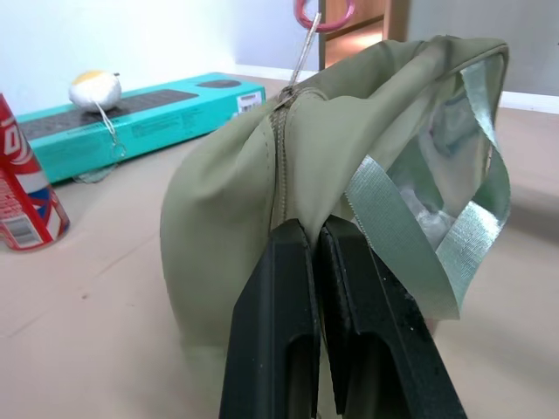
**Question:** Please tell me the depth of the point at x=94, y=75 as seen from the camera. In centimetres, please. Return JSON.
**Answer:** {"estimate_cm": 44.5}

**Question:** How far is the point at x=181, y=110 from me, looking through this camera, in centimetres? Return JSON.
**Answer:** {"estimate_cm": 45.2}

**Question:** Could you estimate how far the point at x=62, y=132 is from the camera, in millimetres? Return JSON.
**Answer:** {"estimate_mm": 398}

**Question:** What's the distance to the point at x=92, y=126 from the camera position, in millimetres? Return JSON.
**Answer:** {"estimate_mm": 410}

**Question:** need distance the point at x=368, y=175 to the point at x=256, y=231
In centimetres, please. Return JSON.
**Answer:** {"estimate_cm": 4.0}

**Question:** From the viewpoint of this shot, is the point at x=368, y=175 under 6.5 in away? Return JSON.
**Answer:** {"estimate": true}

